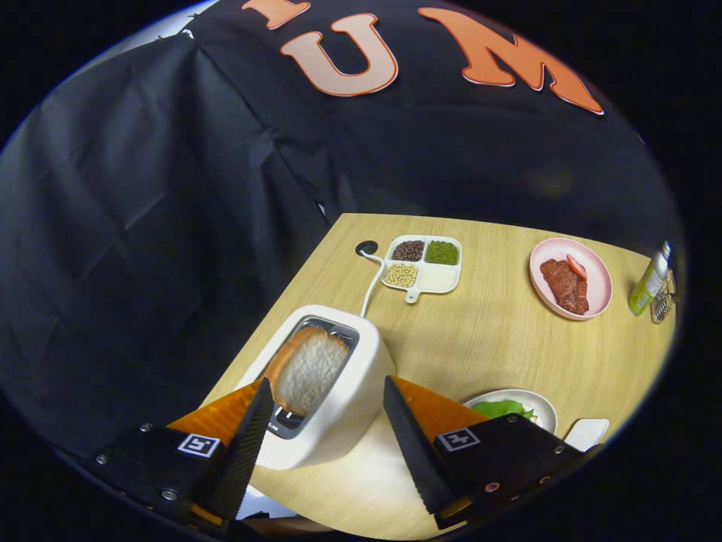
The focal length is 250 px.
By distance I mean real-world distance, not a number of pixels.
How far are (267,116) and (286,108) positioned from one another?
0.377 ft

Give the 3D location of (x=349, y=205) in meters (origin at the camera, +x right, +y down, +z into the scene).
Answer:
(-0.042, -0.311, 0.986)

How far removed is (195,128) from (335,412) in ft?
3.390

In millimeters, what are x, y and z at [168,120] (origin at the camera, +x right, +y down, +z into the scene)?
(-632, -625, 495)

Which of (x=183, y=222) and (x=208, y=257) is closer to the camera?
(x=183, y=222)

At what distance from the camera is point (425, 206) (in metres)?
0.784

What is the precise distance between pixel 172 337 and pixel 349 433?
0.708 meters

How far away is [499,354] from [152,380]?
931 millimetres

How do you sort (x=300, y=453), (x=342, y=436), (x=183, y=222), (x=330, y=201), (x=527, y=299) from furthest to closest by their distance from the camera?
(x=330, y=201) → (x=183, y=222) → (x=527, y=299) → (x=342, y=436) → (x=300, y=453)

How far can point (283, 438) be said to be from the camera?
16.8cm

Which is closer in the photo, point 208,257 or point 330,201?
point 208,257

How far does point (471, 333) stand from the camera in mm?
374

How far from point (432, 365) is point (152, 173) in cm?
94.5

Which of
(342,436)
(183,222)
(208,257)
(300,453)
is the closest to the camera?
(300,453)

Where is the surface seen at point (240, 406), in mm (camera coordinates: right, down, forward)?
(-56, 76, 92)

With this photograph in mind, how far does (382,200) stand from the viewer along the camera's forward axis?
874 millimetres

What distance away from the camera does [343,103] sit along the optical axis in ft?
1.908

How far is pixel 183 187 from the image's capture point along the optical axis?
626 mm

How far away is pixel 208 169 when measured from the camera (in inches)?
27.84

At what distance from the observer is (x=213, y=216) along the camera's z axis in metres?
0.760

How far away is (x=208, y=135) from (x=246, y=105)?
20.4cm

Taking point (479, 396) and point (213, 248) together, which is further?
point (213, 248)

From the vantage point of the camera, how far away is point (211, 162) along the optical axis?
2.308 feet
